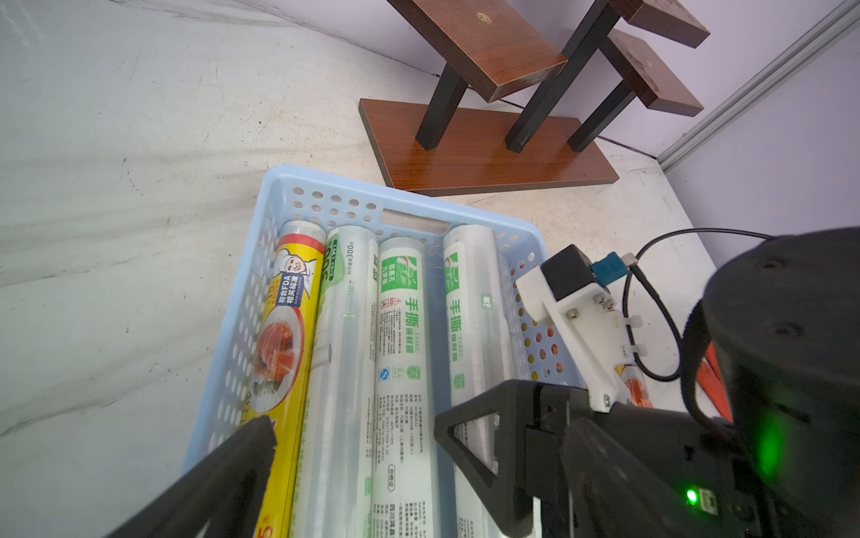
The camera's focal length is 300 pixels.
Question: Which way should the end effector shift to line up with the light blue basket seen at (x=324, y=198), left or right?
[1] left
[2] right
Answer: 1

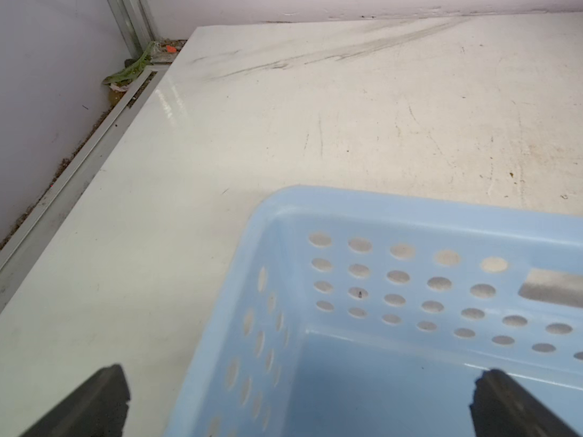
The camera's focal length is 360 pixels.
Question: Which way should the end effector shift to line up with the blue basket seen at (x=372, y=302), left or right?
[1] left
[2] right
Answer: 2

